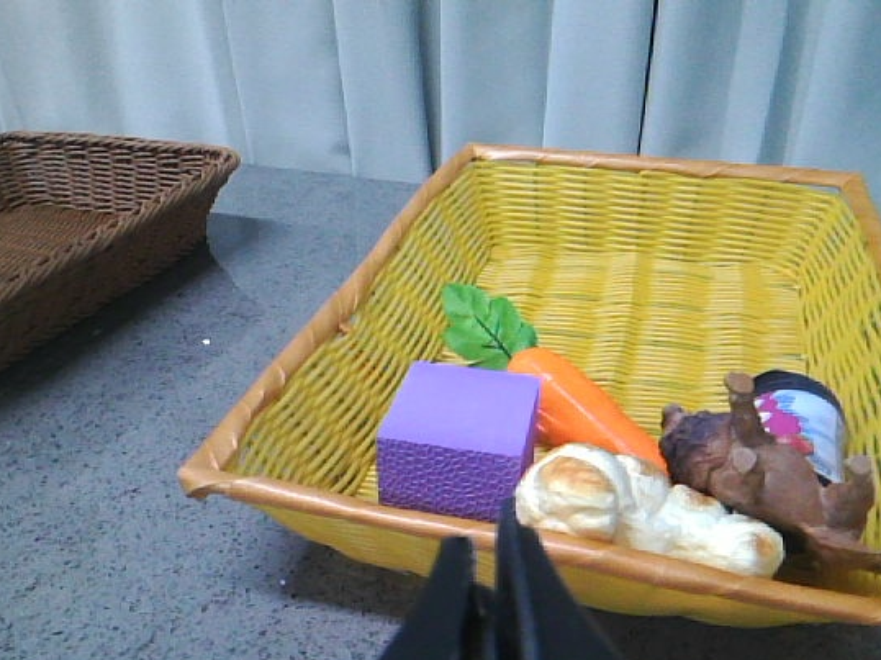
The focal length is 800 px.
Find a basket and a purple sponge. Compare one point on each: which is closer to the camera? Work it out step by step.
Basket: at (672, 274), depth ≈ 58.7 cm
Purple sponge: at (457, 429), depth ≈ 32.4 cm
Compare the depths: 32.4 < 58.7
Answer: purple sponge
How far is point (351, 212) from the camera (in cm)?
72.4
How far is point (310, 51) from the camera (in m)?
0.756
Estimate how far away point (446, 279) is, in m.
0.536
